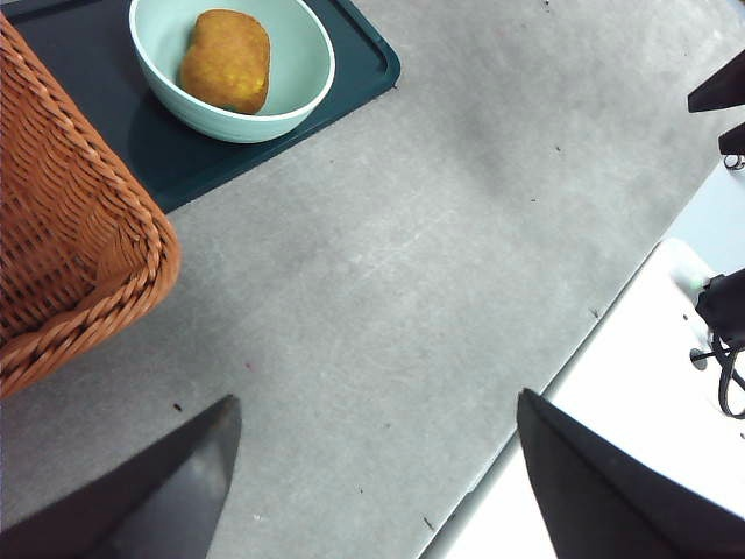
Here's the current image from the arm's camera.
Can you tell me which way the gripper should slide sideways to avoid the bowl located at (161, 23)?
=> Right
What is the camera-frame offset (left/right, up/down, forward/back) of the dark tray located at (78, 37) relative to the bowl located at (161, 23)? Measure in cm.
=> Left 5.8 cm, down 0.3 cm and forward 1.2 cm
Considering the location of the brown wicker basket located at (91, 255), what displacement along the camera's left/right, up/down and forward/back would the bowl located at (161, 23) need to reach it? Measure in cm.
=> Left 1.6 cm, down 14.5 cm and back 4.9 cm
